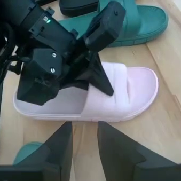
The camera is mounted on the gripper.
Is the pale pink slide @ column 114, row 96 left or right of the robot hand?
Right
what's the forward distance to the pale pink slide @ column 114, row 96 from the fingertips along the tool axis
Approx. 155 mm
